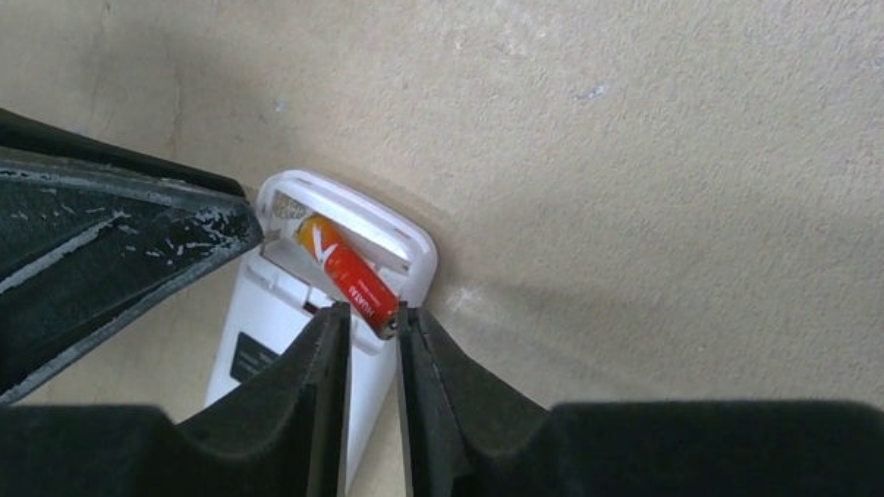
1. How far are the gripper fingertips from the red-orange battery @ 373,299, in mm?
10 mm
